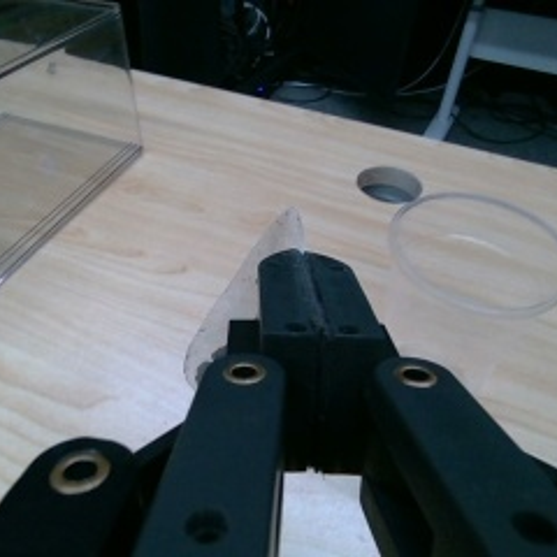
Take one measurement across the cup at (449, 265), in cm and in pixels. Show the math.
True size ≈ 6.4 cm
Endpoints: (395, 218), (524, 331)
Apparent size = √((524 − 395)² + (331 − 218)²) = 171 px
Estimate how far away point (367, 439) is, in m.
0.082
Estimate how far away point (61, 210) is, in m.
0.338
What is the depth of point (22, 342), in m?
0.275
